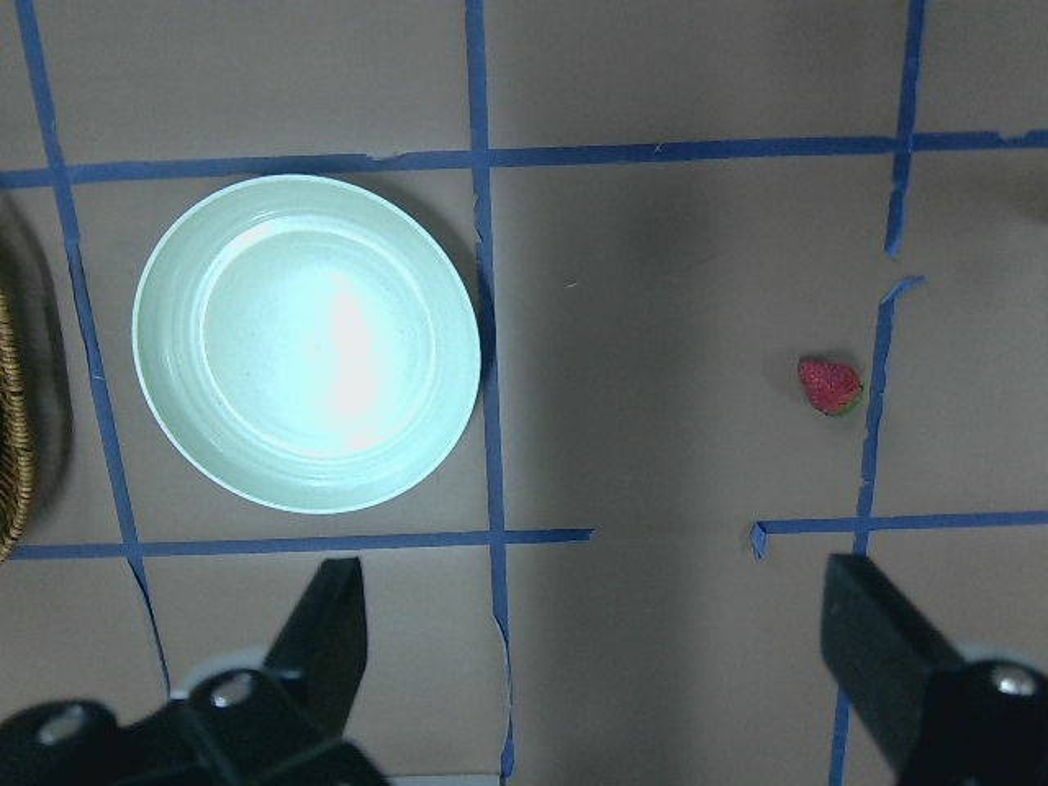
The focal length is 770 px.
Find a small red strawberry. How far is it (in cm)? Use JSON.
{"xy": [831, 383], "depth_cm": 45.0}
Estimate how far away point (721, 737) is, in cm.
55.2
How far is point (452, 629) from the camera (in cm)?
52.3
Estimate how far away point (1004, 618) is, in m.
0.53
